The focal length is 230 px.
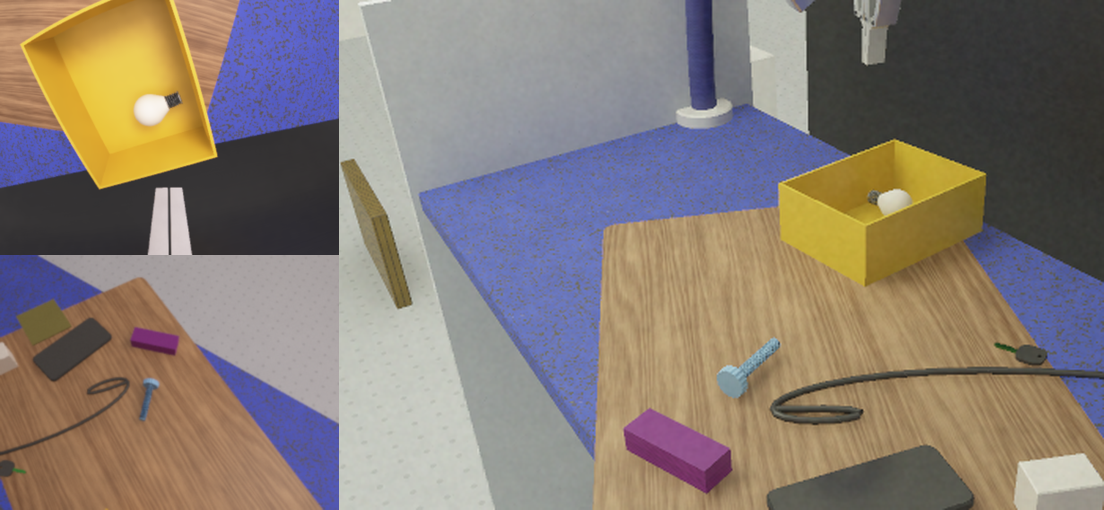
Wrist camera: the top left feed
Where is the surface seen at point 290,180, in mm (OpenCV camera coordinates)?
(237, 97, 392)

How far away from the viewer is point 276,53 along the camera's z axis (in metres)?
0.262

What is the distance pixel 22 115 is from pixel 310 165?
532 millimetres

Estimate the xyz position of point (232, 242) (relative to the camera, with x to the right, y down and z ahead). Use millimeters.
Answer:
(98, 174, 308)

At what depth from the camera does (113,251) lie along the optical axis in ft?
1.102

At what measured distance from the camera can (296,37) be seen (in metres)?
0.252

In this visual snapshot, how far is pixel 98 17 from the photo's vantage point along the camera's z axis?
233 mm

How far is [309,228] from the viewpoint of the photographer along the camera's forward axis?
0.289 metres

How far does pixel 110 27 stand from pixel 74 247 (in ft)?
1.209

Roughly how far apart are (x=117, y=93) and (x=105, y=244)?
0.261m

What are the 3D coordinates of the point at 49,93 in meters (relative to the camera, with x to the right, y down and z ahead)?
(-0.119, -0.037, 0.204)

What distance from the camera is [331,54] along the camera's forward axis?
0.853 ft

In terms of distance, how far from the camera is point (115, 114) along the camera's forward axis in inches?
11.38

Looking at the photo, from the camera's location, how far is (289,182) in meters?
0.386

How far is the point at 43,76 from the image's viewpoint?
0.657 feet
